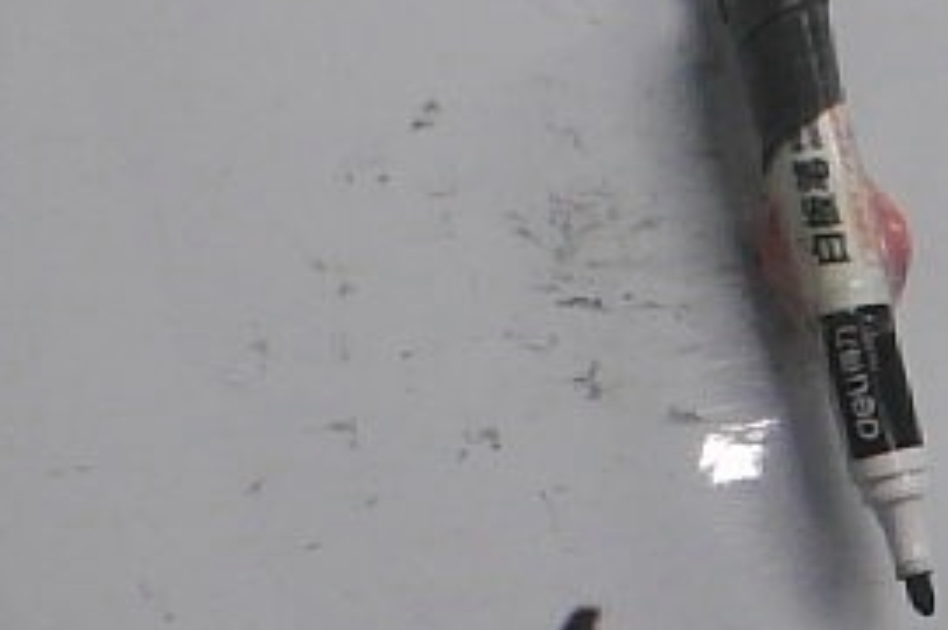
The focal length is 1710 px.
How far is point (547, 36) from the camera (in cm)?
35.5
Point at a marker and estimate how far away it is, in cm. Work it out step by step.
Pixel: (837, 243)
Edge pixels: (782, 280), (906, 242)
Size in the image = sqrt((906 - 782)**2 + (280 - 242)**2) = 130 px
Actual size ~ 2.6 cm
Depth = focal length * actual size / size in the image = 1710 * 2.6 / 130 = 34.2 cm
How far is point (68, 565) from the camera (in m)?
0.342
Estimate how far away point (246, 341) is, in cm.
34.7
